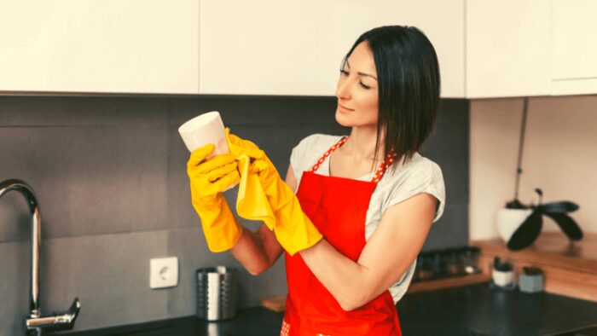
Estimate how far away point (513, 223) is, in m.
2.54
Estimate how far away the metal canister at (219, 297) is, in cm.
203.9
